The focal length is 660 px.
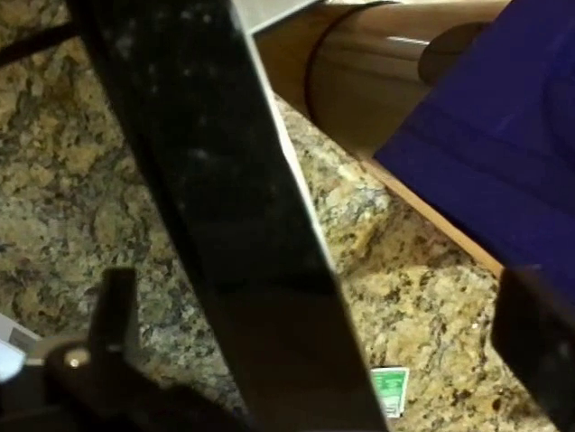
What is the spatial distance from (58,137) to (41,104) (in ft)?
0.076

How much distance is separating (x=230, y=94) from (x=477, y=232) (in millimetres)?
423

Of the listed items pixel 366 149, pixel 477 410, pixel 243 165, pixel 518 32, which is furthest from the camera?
pixel 366 149

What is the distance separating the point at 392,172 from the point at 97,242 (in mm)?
330

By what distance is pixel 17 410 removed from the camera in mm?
104

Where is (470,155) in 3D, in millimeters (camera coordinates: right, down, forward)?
(152, -50, 586)

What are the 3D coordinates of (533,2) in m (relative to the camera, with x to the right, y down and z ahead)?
(0.219, -0.193, 0.640)

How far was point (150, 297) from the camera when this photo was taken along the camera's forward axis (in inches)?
17.95

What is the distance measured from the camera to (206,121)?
0.129 meters

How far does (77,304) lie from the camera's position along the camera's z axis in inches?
17.48

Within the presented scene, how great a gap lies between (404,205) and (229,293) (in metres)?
0.358

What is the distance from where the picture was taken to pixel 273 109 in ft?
0.429

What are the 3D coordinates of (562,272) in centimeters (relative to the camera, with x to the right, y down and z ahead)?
(16.9, 3.5, 43.9)

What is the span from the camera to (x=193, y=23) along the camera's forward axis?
12.4 centimetres

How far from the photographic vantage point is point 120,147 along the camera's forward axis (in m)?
0.421

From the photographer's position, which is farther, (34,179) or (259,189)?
(34,179)

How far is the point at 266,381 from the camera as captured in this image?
15.0 cm

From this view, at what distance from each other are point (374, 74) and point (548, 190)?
601 millimetres

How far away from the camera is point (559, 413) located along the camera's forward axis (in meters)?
0.142

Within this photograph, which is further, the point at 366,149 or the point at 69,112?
the point at 366,149

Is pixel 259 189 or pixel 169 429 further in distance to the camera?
pixel 259 189

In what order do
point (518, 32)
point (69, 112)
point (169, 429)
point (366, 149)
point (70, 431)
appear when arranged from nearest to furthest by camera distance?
point (169, 429)
point (70, 431)
point (69, 112)
point (518, 32)
point (366, 149)

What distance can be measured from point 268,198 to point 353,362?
0.143 feet
